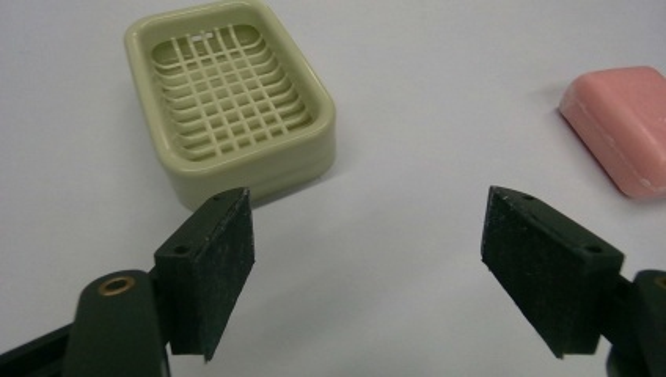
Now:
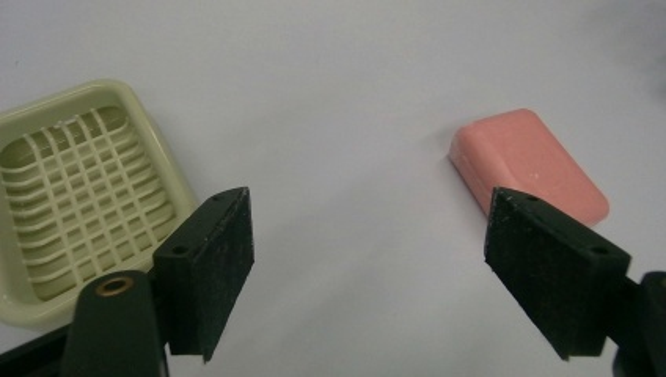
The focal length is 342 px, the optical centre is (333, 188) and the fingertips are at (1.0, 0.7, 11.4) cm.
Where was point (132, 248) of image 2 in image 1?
[267, 135]
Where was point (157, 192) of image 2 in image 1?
[292, 100]
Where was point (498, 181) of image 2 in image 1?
[622, 124]
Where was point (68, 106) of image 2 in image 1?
[212, 17]
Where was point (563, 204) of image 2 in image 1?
out of view
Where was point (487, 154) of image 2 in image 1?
[610, 99]
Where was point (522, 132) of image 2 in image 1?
[645, 84]
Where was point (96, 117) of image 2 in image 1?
[232, 33]
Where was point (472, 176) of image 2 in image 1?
[588, 123]
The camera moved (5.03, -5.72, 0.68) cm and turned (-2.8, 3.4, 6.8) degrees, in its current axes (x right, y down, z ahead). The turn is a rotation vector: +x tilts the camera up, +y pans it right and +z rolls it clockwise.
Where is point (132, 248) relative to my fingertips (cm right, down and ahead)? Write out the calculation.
Match in image 1: (267, 135)
Lens distortion: small
Corrected for the turn = (267, 135) rotated by (2.8, -3.4, -6.8) degrees = (238, 127)
Parallax in y = 127 − 248 = -121 px
Pixels from centre = 127 − 188 = -61 px
Depth = (focal length × move down − pixels from centre × move ahead) / parallax = (342 × (-5.72) − (-61) × 0.68) / (-121) = (-1956.24 − (-41.48)) / (-121) = -1914.76 / (-121) = 15.8 cm
Right of the camera = (x − centre x) × depth / focal length = (132 − 333) × 15.8 / 342 = -9.3 cm
Down from the camera = (y − centre y) × depth / focal length = (248 − 188) × 15.8 / 342 = 2.8 cm
Offset = (right, down, depth) − fingertips = (-9.3, 2.8, 15.8) − (1.0, 0.7, 11.4) = (-10.3, 2.1, 4.4) cm
If I closed now, would that point be between the fingertips? no
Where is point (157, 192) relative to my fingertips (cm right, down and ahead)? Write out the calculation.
Match in image 1: (292, 100)
Lens distortion: small
Corrected for the turn = (292, 100) rotated by (2.8, -3.4, -6.8) degrees = (259, 88)
Parallax in y = 88 − 192 = -104 px
Pixels from centre = 88 − 188 = -100 px
Depth = (focal length × move down − pixels from centre × move ahead) / parallax = (342 × (-5.72) − (-100) × 0.68) / (-104) = (-1956.24 − (-68)) / (-104) = -1888.24 / (-104) = 18.2 cm
Right of the camera = (x − centre x) × depth / focal length = (157 − 333) × 18.2 / 342 = -9.4 cm
Down from the camera = (y − centre y) × depth / focal length = (192 − 188) × 18.2 / 342 = 0.2 cm
Offset = (right, down, depth) − fingertips = (-9.4, 0.2, 18.2) − (1.0, 0.7, 11.4) = (-10.4, -0.5, 6.8) cm
If I closed now, would that point be between the fingertips? no
